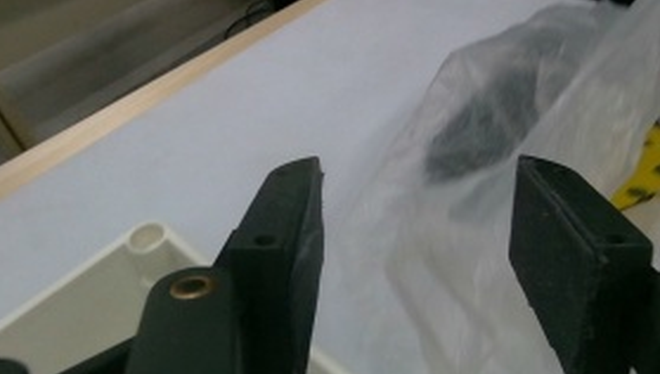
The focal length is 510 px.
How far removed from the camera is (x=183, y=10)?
2030mm

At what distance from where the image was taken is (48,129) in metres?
1.565

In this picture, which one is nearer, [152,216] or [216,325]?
[216,325]

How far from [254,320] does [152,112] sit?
1.319ft

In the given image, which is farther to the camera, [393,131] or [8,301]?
[393,131]

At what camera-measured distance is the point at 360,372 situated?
0.267m

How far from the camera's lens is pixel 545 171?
9.3cm

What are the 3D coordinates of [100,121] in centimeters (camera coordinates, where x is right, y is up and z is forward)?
(-19.8, 5.7, 45.7)

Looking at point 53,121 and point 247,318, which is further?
point 53,121

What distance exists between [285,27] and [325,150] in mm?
203

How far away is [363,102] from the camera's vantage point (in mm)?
428

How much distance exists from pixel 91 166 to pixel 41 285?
0.105m

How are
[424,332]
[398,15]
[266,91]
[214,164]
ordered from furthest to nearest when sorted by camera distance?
[398,15] → [266,91] → [214,164] → [424,332]

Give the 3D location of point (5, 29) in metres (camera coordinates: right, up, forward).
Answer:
(-0.808, 0.395, 1.316)

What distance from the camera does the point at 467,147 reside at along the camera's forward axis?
304 mm

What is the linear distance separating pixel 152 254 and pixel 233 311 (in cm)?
18.7

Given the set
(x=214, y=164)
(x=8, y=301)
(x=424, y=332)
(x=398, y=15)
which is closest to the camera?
(x=424, y=332)

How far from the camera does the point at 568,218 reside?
0.252 feet

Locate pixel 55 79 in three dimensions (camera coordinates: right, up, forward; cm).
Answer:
(-90.3, 35.8, 173.8)

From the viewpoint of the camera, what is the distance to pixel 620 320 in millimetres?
71

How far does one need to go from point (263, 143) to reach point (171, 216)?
0.294ft

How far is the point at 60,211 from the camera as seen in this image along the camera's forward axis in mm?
370

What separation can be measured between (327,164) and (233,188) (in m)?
0.070
